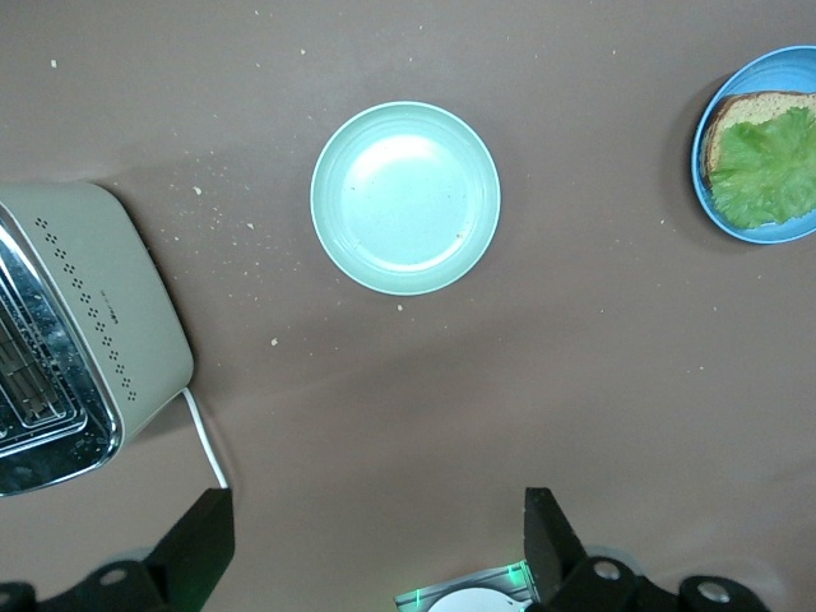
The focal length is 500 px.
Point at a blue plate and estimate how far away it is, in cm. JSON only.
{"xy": [406, 196], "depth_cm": 52.9}
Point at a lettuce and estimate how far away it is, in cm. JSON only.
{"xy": [763, 181], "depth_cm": 52.0}
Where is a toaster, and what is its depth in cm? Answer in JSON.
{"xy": [94, 349], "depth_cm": 39.7}
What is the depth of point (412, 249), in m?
0.54
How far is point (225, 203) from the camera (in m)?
0.53
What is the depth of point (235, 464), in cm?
60.8
